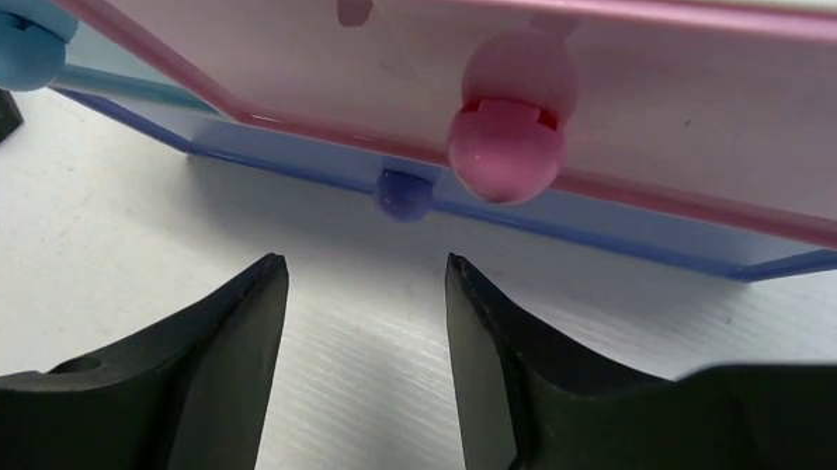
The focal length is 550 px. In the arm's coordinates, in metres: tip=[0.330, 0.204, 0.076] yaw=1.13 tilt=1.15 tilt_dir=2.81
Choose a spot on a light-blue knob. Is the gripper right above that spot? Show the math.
Light-blue knob: at (20, 39)
Going straight down, the gripper lands at: (411, 293)
Error right in the picture: about -0.060 m
Error up in the picture: about 0.043 m
Picture right, in the arm's axes = (cos(yaw), sin(yaw)) = (cos(1.13), sin(1.13)) = (0.427, 0.904)
Picture up, in the arm's axes = (-sin(yaw), cos(yaw)) = (-0.904, 0.427)
Move = error right * picture right + error up * picture up = -0.060 * (0.427, 0.904) + 0.043 * (-0.904, 0.427) = (-0.064, -0.036) m
Goal = tip + move = (0.330, 0.204) + (-0.064, -0.036) = (0.266, 0.168) m
Distance to move = sqrt((-0.064)^2 + (-0.036)^2) = 0.073 m
Lined up (within 0.02 m)? 0.073 >= 0.02, so no
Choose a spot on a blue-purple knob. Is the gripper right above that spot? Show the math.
Blue-purple knob: at (403, 194)
Going straight down, the gripper lands at: (411, 293)
Error right in the picture: about 0.006 m
Error up in the picture: about 0.026 m
Picture right, in the arm's axes = (cos(yaw), sin(yaw)) = (cos(1.13), sin(1.13)) = (0.427, 0.904)
Picture up, in the arm's axes = (-sin(yaw), cos(yaw)) = (-0.904, 0.427)
Move = error right * picture right + error up * picture up = 0.006 * (0.427, 0.904) + 0.026 * (-0.904, 0.427) = (-0.021, 0.017) m
Goal = tip + move = (0.330, 0.204) + (-0.021, 0.017) = (0.309, 0.221) m
Distance to move = sqrt((-0.021)^2 + 0.017^2) = 0.027 m
Lined up (within 0.02 m)? 0.027 >= 0.02, so no
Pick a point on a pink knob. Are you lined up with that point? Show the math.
Pink knob: at (507, 138)
Going straight down, the gripper lands at: (411, 293)
Error right in the picture: about 0.041 m
Error up in the picture: about 0.009 m
Picture right, in the arm's axes = (cos(yaw), sin(yaw)) = (cos(1.13), sin(1.13)) = (0.427, 0.904)
Picture up, in the arm's axes = (-sin(yaw), cos(yaw)) = (-0.904, 0.427)
Move = error right * picture right + error up * picture up = 0.041 * (0.427, 0.904) + 0.009 * (-0.904, 0.427) = (0.009, 0.041) m
Goal = tip + move = (0.330, 0.204) + (0.009, 0.041) = (0.339, 0.245) m
Distance to move = sqrt(0.009^2 + 0.041^2) = 0.042 m
Lined up (within 0.02 m)? 0.042 >= 0.02, so no
